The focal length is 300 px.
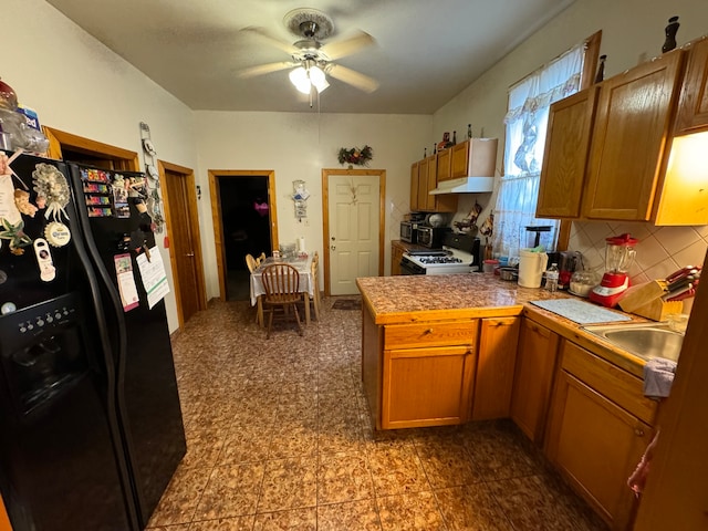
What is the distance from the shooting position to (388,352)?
1691 millimetres

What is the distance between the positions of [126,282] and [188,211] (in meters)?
3.13

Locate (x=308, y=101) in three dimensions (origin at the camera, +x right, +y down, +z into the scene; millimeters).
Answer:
(-579, -2071, 3756)

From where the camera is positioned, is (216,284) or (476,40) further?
(216,284)

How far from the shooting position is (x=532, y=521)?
1.42 m

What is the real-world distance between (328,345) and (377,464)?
59.4 inches

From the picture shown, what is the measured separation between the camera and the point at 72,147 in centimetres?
210

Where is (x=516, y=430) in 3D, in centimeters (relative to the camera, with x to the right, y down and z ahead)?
(108, 110, 198)

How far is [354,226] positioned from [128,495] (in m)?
3.88

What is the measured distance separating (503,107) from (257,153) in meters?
3.18

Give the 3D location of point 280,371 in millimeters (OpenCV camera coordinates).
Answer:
(-664, 954, 2691)

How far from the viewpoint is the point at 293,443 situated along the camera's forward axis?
1894 millimetres

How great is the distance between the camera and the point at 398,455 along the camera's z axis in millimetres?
1806

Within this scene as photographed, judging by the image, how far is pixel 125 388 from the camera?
1251mm

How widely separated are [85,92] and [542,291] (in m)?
3.52

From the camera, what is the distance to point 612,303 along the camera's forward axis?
169 centimetres

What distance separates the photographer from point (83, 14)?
1.97 meters

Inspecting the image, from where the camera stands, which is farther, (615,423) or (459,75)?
(459,75)

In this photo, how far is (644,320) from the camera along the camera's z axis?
1530mm

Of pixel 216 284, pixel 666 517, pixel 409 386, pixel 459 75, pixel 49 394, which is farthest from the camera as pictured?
pixel 216 284

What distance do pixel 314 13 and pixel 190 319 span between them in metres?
3.60

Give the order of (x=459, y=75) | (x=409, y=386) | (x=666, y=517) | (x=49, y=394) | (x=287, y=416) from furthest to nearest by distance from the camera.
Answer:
(x=459, y=75) → (x=287, y=416) → (x=409, y=386) → (x=49, y=394) → (x=666, y=517)

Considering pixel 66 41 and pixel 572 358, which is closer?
pixel 572 358
